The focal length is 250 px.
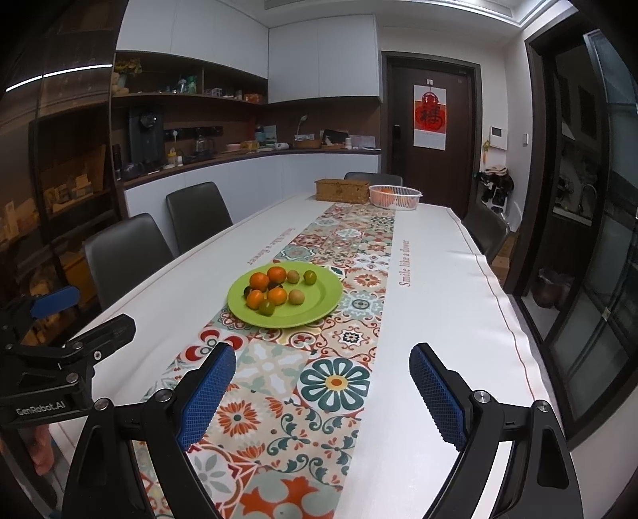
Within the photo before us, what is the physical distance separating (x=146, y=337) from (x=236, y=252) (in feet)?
1.201

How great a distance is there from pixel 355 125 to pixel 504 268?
1855 mm

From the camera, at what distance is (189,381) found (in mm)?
79

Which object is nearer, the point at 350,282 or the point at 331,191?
the point at 350,282

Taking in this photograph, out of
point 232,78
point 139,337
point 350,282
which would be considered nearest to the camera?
point 139,337

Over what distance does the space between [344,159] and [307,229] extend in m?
1.437

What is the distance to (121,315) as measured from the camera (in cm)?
11.2

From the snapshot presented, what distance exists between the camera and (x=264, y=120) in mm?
2181

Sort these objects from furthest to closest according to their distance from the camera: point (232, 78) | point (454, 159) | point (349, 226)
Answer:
point (454, 159) → point (232, 78) → point (349, 226)

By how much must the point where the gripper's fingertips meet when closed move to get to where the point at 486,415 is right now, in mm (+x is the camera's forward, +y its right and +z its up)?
(-70, 54, -11)

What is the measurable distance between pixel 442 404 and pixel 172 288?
22.95 inches

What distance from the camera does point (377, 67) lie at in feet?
4.718

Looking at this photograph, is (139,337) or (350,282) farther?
(350,282)

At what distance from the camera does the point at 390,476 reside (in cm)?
18.4

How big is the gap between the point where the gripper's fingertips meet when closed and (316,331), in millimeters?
266

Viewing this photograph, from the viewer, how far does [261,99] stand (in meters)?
1.849

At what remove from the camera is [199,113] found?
1.459 m

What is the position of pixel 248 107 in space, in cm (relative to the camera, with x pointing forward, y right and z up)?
(188.5, -71.2, 160.2)

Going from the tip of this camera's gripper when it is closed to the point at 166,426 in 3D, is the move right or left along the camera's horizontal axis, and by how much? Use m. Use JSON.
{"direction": "left", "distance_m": 0.051}

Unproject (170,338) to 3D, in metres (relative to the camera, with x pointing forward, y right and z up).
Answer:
(0.361, -0.267, -0.111)

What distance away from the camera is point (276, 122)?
2164 millimetres

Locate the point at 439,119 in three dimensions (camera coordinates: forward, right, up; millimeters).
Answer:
(1864, 1143, 1528)

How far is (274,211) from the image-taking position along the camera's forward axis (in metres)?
1.031

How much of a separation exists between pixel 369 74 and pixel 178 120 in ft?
5.035

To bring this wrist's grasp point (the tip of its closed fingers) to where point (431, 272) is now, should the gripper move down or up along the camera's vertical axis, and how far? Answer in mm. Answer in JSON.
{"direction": "up", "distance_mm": 43}

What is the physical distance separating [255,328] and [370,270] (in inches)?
11.72

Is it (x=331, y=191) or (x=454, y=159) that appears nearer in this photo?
(x=331, y=191)
